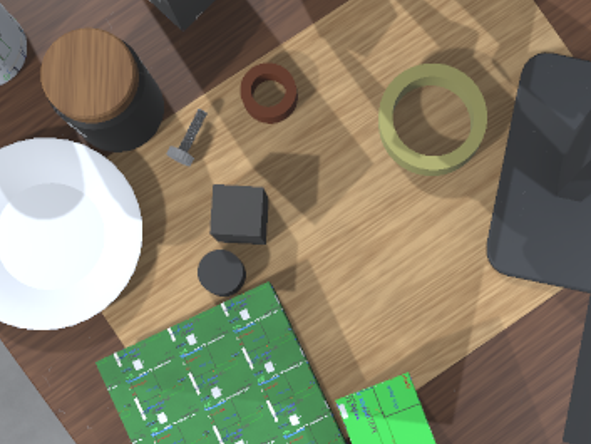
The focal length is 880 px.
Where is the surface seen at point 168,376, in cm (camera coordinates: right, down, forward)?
(-11.3, 13.8, 79.4)

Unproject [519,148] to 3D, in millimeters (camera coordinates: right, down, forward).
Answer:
(213, -71, 830)

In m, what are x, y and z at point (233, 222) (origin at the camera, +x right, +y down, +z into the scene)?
(-0.054, 0.001, 0.802)

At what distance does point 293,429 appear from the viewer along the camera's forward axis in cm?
77.5

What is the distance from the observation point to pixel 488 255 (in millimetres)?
814

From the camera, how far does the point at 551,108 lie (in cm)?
83.5

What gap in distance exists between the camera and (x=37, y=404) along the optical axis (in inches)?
59.83

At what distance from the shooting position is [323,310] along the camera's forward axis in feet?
2.708

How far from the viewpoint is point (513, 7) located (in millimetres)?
867

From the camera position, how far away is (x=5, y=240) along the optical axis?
2.815 feet

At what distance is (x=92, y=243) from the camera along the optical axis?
0.851m

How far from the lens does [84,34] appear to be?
0.789 m
